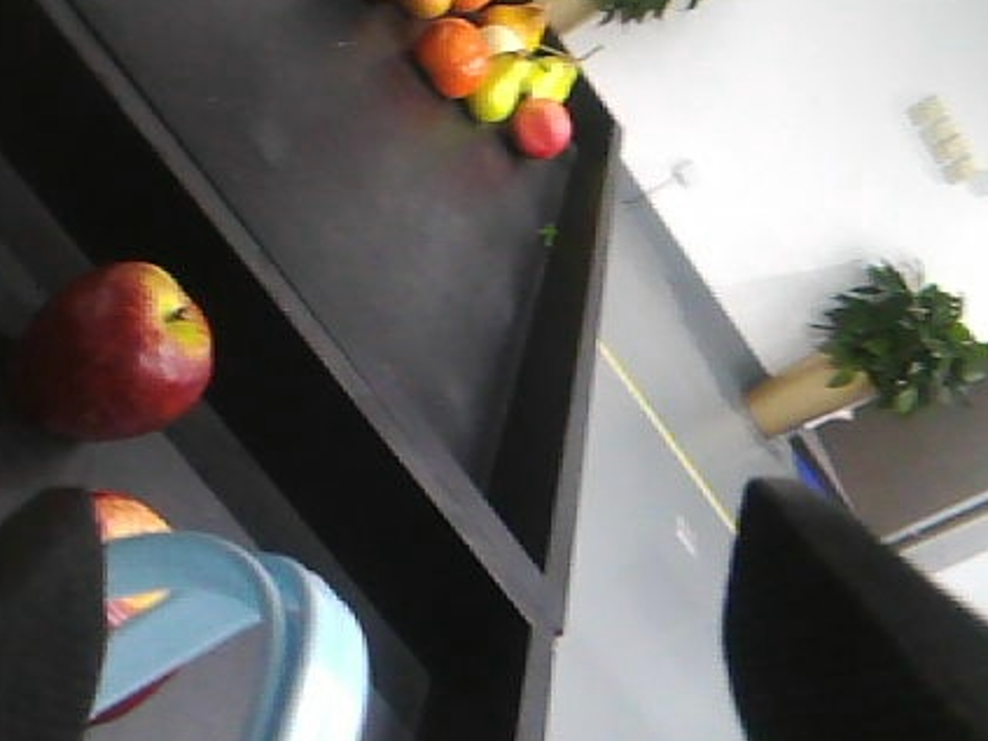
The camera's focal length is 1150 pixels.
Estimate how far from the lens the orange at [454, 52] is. 1320 mm
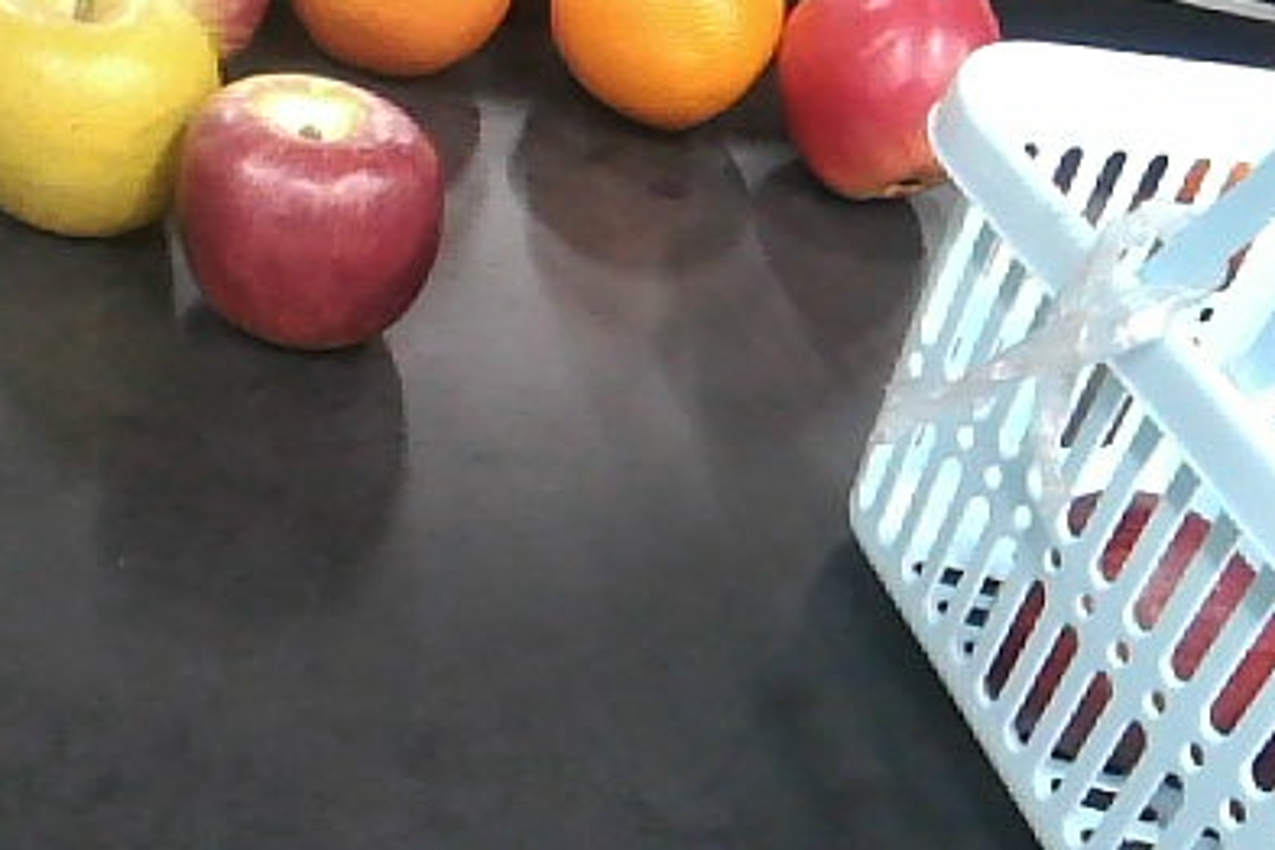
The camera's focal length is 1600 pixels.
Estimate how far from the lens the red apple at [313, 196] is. 466 mm
